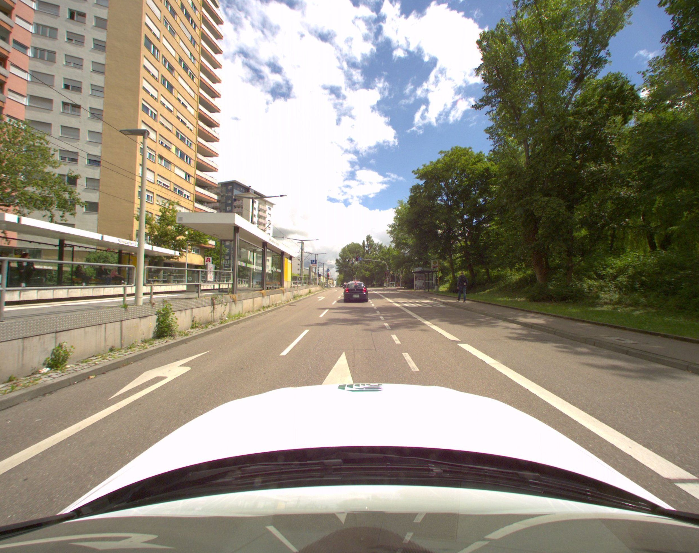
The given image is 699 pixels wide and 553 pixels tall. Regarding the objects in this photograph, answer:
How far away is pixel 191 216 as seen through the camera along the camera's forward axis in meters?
10.8

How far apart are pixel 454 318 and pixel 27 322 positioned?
11.0m

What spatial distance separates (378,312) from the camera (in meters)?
12.8

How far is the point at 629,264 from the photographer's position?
1448 centimetres

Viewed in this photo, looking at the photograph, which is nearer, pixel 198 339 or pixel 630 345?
pixel 630 345

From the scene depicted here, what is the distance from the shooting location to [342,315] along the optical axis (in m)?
12.1

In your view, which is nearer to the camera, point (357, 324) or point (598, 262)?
point (357, 324)

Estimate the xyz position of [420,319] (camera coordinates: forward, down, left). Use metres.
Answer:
(10.48, 1.63, -2.77)

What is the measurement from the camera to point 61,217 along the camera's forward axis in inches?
1095

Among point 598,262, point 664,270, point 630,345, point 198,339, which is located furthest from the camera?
point 598,262

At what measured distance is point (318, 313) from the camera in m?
12.5

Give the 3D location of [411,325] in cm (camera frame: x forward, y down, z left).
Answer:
(900, 162, -208)

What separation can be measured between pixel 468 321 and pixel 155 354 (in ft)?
30.4

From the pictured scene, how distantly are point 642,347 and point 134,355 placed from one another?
33.6 ft

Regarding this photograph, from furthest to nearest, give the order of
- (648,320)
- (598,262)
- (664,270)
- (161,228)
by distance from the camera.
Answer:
(161,228), (598,262), (664,270), (648,320)

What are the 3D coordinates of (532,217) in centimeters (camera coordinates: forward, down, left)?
(1510, -323, -1027)

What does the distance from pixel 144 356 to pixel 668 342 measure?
1122 centimetres

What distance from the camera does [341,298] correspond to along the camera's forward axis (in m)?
22.1

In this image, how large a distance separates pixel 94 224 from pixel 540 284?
1760 inches

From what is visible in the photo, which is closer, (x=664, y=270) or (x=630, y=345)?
(x=630, y=345)

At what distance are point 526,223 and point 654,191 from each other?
4757mm

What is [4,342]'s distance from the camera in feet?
12.8

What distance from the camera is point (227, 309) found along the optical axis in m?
10.4
